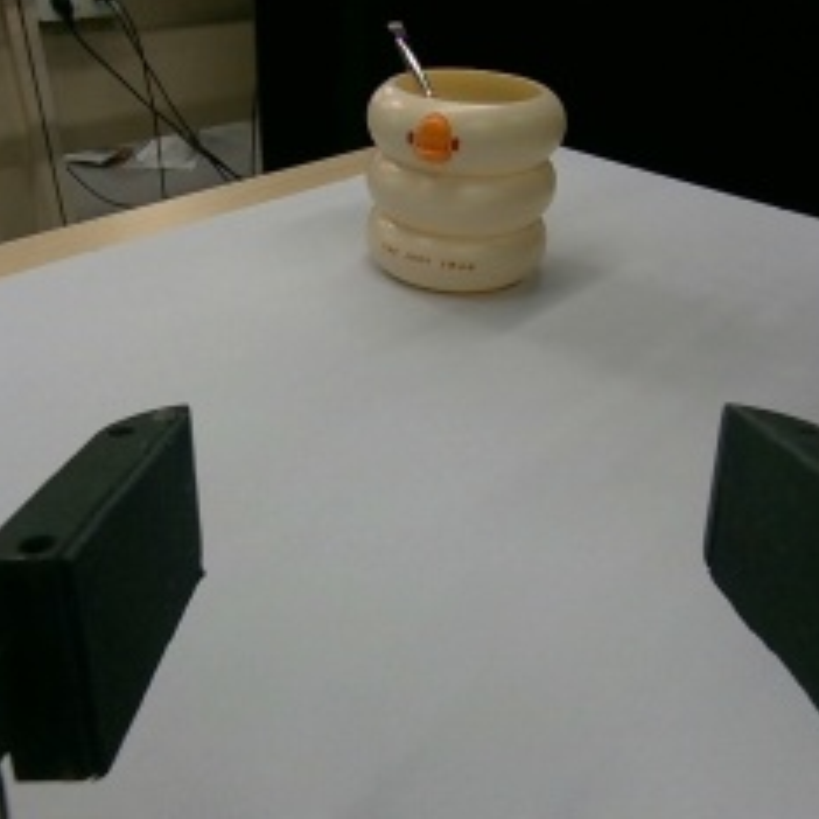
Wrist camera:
Prompt: Tell me if the cream cup would slide into a 200 mm opening without touching the sides. True or false?
Response: true

Prompt: Estimate depth: the cream cup. Use millimeters.
Response: 375 mm

